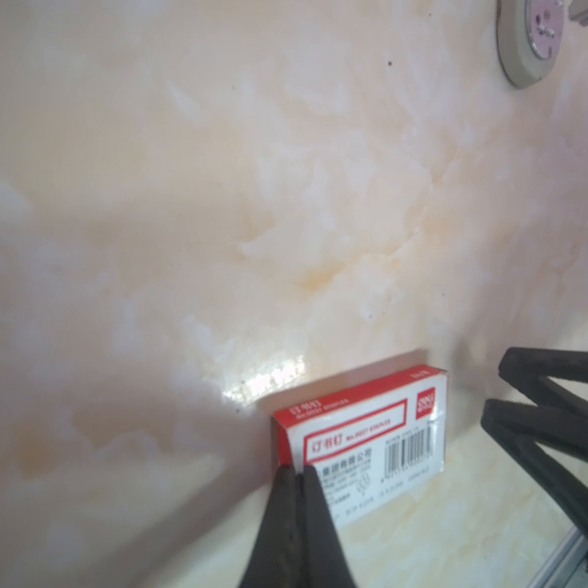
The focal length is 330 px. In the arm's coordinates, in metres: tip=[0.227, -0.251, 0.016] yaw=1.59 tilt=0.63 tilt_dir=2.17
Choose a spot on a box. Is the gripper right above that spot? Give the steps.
Box: pixel (370, 432)
Where the gripper would land: (275, 467)
Error right in the image ≈ 0.028 m
Error up in the image ≈ 0.007 m
Image right, in the arm's axes = (cos(yaw), sin(yaw)) = (cos(1.59), sin(1.59)) = (-0.019, 1.000)
Image up, in the arm's axes = (-sin(yaw), cos(yaw)) = (-1.000, -0.019)
Move = error right × image right + error up × image up = 0.028 × (-0.019, 1.000) + 0.007 × (-1.000, -0.019) = (-0.008, 0.028) m
Target = tip + move = (0.227, -0.251) + (-0.008, 0.028) = (0.219, -0.223) m
Distance to move = √((-0.008)² + 0.028²) = 0.029 m
Lined up (within 0.02 m)? 0.029 ≥ 0.02, so no
